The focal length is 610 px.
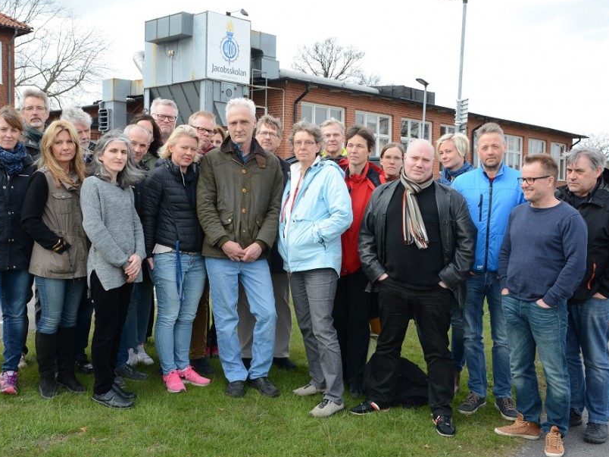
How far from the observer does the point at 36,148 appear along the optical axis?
5437mm

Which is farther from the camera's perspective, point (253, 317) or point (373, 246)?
point (253, 317)

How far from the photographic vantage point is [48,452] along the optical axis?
12.7 feet

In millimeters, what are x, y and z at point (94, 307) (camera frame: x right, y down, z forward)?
(-1618, 606, 4687)

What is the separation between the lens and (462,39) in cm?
1630

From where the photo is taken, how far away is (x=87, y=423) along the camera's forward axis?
4327mm

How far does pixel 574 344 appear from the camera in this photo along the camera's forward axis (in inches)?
181

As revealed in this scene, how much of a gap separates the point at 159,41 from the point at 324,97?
653 cm

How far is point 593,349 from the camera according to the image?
4.41 meters

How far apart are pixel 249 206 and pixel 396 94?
76.4ft

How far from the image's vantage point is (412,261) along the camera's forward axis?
4533mm

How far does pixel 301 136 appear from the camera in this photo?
4.88m

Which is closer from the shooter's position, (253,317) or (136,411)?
(136,411)

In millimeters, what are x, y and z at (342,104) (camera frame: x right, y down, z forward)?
(1515, -4901, 24219)

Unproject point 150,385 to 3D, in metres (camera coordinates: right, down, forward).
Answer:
(-1.31, 1.33, 5.19)

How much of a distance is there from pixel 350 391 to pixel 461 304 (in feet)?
4.10

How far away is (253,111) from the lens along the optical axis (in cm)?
513

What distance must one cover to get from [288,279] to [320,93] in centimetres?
1869

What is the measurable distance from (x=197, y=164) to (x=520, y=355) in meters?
2.93

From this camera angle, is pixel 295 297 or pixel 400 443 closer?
pixel 400 443

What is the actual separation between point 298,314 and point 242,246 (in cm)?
72
